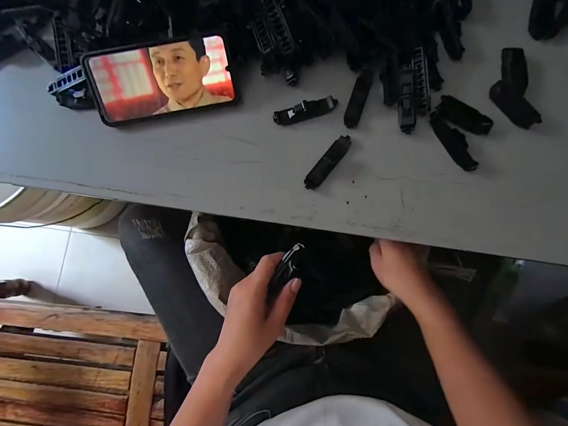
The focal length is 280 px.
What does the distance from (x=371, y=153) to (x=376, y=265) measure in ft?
0.47

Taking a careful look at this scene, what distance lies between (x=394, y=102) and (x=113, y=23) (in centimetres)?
34.4

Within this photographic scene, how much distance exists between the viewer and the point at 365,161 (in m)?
0.34

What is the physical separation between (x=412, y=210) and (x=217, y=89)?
27.6cm

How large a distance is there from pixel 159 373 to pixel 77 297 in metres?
0.62

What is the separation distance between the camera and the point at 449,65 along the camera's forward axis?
0.34 metres

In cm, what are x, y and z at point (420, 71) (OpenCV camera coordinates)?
(16.5, -17.1, 33.4)

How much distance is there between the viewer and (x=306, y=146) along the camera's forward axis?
0.34 m

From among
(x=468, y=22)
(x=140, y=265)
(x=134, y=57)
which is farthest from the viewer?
(x=140, y=265)

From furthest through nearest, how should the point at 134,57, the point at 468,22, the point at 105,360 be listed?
1. the point at 105,360
2. the point at 468,22
3. the point at 134,57

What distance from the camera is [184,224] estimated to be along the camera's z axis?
425mm

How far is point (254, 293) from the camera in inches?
11.31

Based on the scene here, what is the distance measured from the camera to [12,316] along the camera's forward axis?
0.58 meters

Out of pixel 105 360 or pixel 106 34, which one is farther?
pixel 105 360

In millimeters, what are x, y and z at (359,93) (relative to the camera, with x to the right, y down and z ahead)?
(93, -148, 344)

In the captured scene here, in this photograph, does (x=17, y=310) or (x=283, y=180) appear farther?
(x=17, y=310)

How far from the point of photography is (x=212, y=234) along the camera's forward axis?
1.378 feet

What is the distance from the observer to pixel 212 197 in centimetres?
34.2

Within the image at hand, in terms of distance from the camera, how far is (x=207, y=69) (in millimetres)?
330

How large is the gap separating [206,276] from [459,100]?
40.1 cm

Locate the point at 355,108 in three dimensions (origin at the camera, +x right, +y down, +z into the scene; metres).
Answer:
(0.088, -0.129, 0.344)

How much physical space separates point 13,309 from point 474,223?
829 mm

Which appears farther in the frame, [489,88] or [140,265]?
[140,265]
